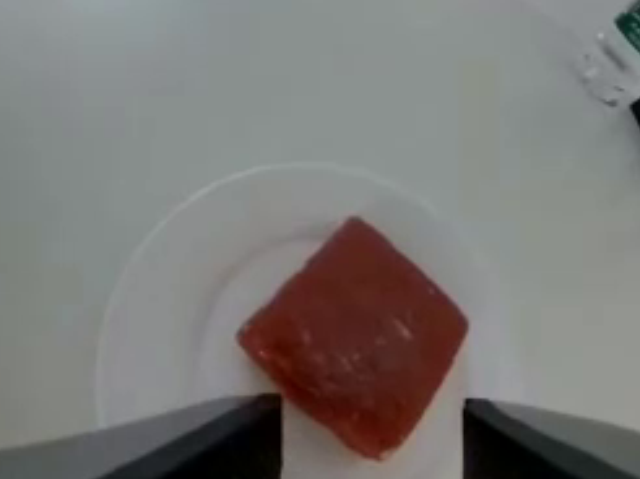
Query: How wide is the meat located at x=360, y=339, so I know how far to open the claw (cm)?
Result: The meat located at x=360, y=339: about 5.9 cm.
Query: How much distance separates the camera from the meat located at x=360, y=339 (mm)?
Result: The depth is 119 mm.
